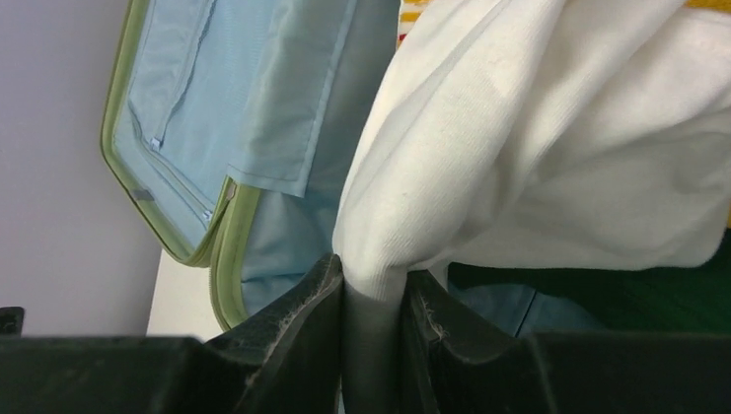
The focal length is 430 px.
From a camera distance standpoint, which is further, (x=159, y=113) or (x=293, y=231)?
(x=159, y=113)

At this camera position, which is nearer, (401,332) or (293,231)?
(401,332)

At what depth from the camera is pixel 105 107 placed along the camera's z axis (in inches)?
25.74

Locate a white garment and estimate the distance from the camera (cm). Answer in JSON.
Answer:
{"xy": [575, 123], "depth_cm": 12.7}

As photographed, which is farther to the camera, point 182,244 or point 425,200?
point 182,244

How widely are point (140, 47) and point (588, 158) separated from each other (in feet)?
2.178

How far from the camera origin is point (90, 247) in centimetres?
70.9

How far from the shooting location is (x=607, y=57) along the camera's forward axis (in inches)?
4.69

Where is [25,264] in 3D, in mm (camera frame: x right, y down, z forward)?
(-514, 87, 654)

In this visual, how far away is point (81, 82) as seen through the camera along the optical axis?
0.668 m

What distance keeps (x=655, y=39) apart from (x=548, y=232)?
6.8 cm

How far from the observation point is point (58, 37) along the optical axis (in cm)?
64.2

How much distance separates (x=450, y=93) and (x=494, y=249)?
67mm

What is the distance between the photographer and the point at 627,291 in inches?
7.93

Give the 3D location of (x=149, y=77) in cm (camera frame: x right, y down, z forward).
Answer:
(-29.6, -17.8, 59.4)

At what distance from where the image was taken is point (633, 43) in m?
0.120

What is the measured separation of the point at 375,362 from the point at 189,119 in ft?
1.575

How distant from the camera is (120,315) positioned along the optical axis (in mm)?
756
